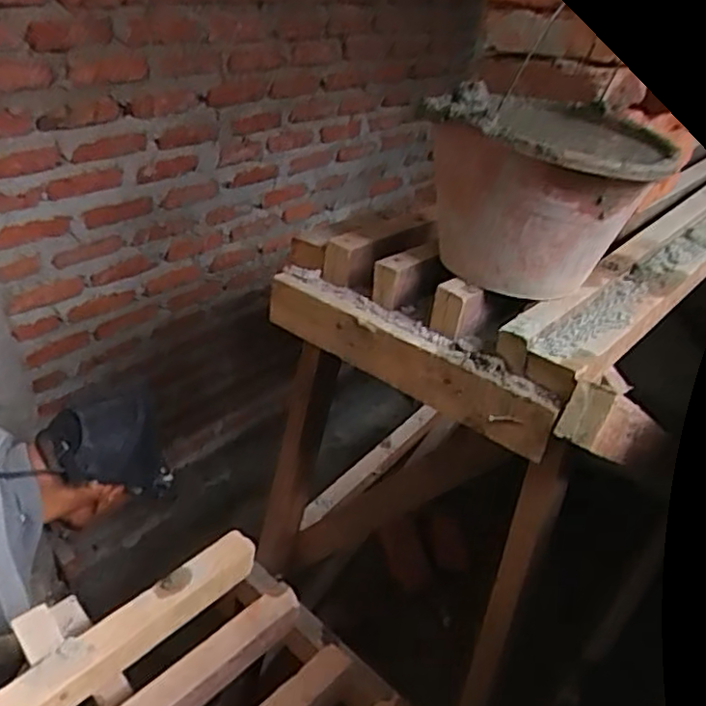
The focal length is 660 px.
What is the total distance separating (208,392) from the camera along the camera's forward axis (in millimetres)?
2071

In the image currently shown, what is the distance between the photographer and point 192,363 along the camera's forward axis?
77.74 inches

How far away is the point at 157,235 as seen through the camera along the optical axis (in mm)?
1688

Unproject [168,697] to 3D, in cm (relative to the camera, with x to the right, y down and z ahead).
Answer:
(-18.0, 33.7, 64.4)

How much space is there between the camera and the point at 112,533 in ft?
6.551

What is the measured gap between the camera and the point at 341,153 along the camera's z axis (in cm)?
208.6

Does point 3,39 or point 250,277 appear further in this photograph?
point 250,277

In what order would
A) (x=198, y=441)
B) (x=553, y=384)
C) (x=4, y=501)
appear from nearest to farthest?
(x=553, y=384) → (x=4, y=501) → (x=198, y=441)

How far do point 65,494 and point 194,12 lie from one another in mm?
1115

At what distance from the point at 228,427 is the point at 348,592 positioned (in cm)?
68.9

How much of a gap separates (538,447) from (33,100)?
3.984 feet

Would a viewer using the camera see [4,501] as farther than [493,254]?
Yes

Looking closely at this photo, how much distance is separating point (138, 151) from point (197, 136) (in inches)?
6.31

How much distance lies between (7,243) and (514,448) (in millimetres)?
1220

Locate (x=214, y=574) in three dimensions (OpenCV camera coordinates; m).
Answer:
(-0.158, 0.253, 0.754)

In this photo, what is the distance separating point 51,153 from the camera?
1.384 meters

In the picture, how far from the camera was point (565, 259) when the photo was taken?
2.139ft

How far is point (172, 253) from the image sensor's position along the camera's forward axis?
1741 millimetres

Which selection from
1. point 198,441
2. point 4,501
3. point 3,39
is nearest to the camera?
point 4,501

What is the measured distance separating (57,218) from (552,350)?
1.214m

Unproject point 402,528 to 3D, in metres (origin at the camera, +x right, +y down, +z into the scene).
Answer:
(0.163, 0.574, 2.165)

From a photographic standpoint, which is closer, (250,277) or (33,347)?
(33,347)

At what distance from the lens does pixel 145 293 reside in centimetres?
174.0
